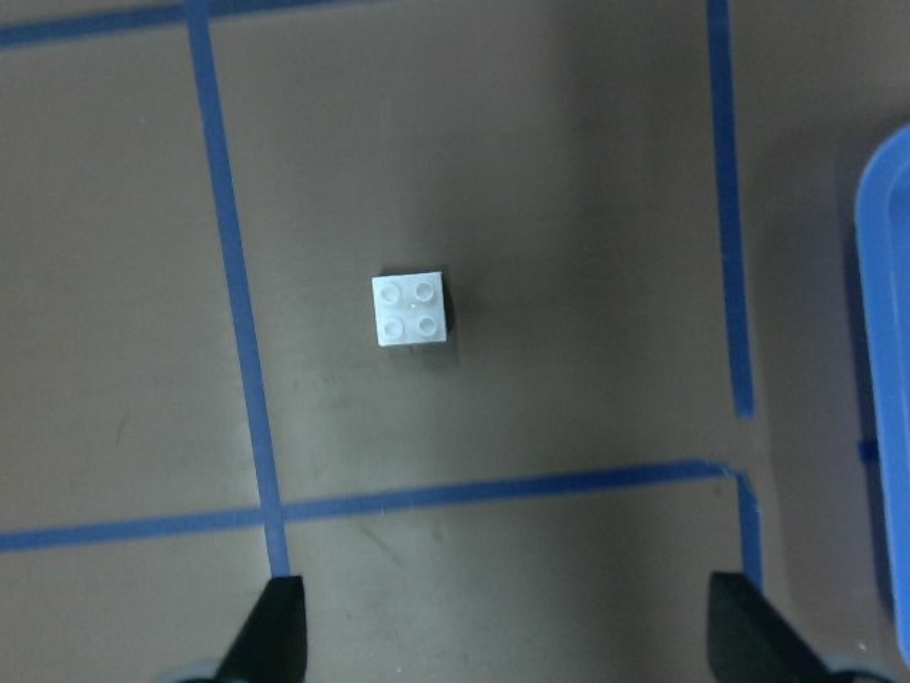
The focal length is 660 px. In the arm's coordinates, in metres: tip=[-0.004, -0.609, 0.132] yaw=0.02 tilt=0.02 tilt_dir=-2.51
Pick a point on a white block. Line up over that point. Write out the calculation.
White block: at (408, 305)
Going straight down, the gripper lands at: (491, 429)
Offset right in the image ≈ -0.037 m
Offset up in the image ≈ 0.059 m
Image right, in the arm's axes = (cos(yaw), sin(yaw)) = (cos(0.02), sin(0.02)) = (1.000, 0.020)
Image up, in the arm's axes = (-sin(yaw), cos(yaw)) = (-0.020, 1.000)
Move = offset right × image right + offset up × image up = -0.037 × (1.000, 0.020) + 0.059 × (-0.020, 1.000) = (-0.038, 0.058) m
Target = tip + move = (-0.004, -0.609) + (-0.038, 0.058) = (-0.042, -0.551) m
Distance to move = √((-0.038)² + 0.058²) = 0.069 m
Already lined up (within 0.02 m)? 0.069 ≥ 0.02, so no
